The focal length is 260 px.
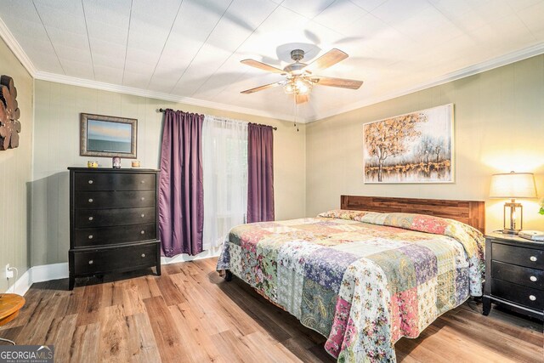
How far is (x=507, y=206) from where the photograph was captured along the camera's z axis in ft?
8.55

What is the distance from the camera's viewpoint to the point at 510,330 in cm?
215

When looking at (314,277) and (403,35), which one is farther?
(403,35)

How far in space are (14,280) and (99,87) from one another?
2475 millimetres

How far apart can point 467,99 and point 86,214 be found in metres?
4.67

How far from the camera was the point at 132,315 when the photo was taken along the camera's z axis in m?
2.42

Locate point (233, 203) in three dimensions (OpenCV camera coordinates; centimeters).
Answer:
(-67, 38, 452)

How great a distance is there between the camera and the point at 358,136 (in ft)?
14.1

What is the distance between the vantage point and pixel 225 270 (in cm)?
328

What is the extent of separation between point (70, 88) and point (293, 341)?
13.0ft

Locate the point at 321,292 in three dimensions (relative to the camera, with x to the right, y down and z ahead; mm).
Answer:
(360, 806, 1887)

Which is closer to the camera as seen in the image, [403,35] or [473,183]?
[403,35]

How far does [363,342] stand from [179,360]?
1246 mm

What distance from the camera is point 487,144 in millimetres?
2885

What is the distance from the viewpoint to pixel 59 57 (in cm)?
281

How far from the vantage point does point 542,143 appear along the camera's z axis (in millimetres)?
2518

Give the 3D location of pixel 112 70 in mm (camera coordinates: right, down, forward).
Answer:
(-1920, -1332, 3141)

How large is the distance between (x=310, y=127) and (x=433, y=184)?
8.62 feet

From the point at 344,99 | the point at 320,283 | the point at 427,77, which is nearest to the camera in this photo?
the point at 320,283

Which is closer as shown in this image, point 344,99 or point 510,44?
point 510,44

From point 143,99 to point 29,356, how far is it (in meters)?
3.25

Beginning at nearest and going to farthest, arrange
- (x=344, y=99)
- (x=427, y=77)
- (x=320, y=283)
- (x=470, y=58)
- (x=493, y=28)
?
(x=320, y=283) → (x=493, y=28) → (x=470, y=58) → (x=427, y=77) → (x=344, y=99)

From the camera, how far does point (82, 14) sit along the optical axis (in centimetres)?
207
